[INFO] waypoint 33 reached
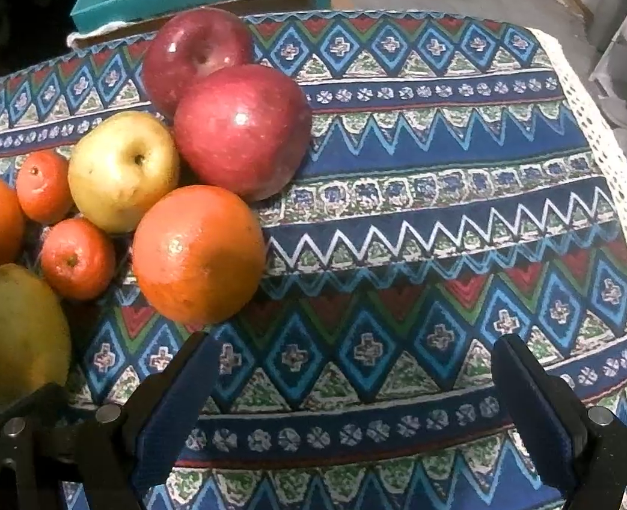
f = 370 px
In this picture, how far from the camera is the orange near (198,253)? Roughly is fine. 15 cm.
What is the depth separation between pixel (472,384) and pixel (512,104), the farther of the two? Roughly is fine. 5 cm.
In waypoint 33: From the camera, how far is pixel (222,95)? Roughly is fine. 15 cm.
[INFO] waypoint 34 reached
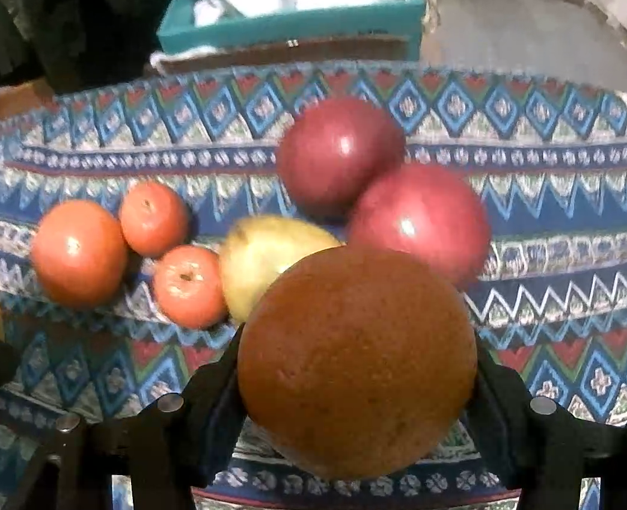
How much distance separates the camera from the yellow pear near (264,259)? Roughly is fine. 16 cm.
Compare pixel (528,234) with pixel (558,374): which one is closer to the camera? Pixel (558,374).
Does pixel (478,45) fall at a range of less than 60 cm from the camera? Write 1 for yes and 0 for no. 0
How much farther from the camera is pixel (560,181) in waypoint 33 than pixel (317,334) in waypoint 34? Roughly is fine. 11 cm.
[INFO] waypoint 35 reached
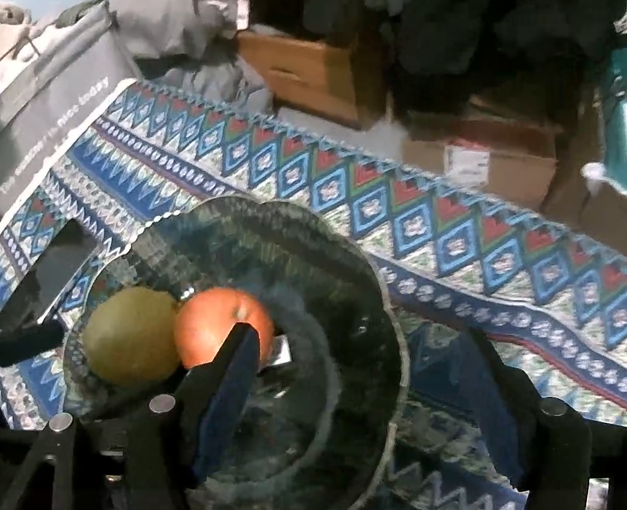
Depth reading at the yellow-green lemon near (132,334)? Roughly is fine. 22 cm.
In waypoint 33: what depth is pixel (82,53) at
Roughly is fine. 24 cm.
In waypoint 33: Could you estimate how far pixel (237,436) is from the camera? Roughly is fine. 16 cm.
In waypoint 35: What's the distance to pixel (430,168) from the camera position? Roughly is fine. 59 cm.
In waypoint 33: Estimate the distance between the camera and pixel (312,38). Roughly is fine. 24 cm.
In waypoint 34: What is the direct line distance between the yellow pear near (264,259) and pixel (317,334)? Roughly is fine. 9 cm.
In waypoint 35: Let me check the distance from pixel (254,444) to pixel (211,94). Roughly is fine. 73 cm.
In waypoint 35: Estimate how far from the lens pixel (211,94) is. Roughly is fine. 75 cm.
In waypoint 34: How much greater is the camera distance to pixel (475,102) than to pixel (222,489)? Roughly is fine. 8 cm.
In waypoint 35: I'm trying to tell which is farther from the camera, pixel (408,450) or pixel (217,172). Pixel (217,172).
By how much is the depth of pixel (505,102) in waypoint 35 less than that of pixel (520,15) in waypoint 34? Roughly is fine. 36 cm.
